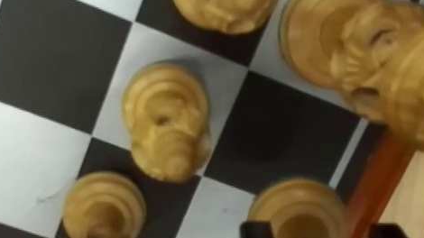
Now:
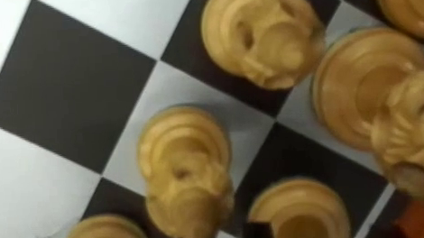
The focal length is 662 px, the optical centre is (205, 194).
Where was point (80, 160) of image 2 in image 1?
[70, 123]
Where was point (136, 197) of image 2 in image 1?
[125, 152]
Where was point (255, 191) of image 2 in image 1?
[237, 138]
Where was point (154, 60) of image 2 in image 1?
[130, 22]
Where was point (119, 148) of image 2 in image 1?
[105, 108]
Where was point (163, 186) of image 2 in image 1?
[144, 132]
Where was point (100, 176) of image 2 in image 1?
[90, 136]
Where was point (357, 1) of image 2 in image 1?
out of view
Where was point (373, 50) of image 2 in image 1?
out of view
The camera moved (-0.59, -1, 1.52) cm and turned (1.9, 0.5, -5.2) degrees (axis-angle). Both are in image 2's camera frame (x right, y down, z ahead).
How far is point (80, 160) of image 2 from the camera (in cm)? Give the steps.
Match in image 1: (70, 123)
Lens distortion: small
With the camera's turn undone = (70, 123) rotated by (-1.9, -0.5, 5.2) degrees = (70, 133)
Parallax in y = 133 − 160 = -27 px
Pixels from centre = 133 − 194 = -61 px
Depth = (focal length × move down − pixels from centre × move ahead) ÷ parallax = (662 × (-1) − (-61) × 1.52) ÷ (-27) = (-662 − (-92.72)) ÷ (-27) = -569.28 ÷ (-27) = 21.1 cm
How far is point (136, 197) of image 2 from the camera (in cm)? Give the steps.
Match in image 1: (125, 152)
Lens distortion: small
With the camera's turn undone = (125, 152) rotated by (-1.9, -0.5, 5.2) degrees = (122, 167)
Parallax in y = 167 − 197 = -30 px
Pixels from centre = 167 − 194 = -27 px
Depth = (focal length × move down − pixels from centre × move ahead) ÷ parallax = (662 × (-1) − (-27) × 1.52) ÷ (-30) = (-662 − (-41.04)) ÷ (-30) = -620.96 ÷ (-30) = 20.7 cm
